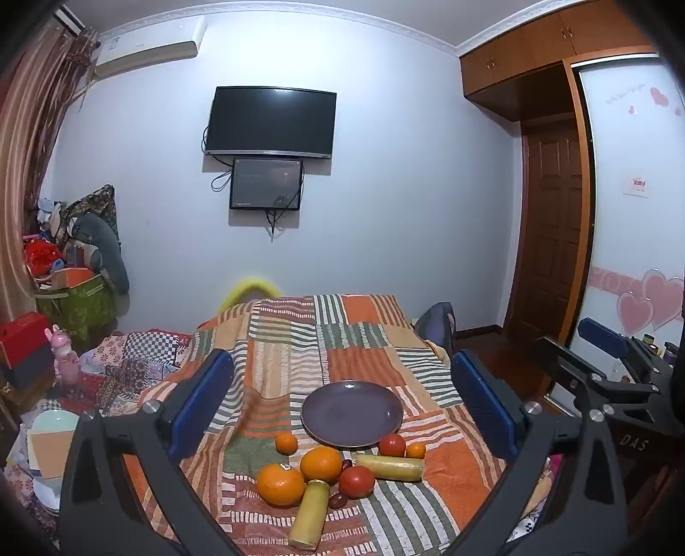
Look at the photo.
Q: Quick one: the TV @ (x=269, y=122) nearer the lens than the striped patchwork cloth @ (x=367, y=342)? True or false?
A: False
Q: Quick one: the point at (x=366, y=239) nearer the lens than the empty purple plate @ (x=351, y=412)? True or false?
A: False
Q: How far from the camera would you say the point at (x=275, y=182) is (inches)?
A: About 52.5 in from the camera.
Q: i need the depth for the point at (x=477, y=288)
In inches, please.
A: 79.5 in.
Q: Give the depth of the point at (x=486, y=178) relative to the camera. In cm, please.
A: I'd estimate 180.9 cm.
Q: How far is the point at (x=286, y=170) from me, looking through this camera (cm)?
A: Approximately 133.4 cm.
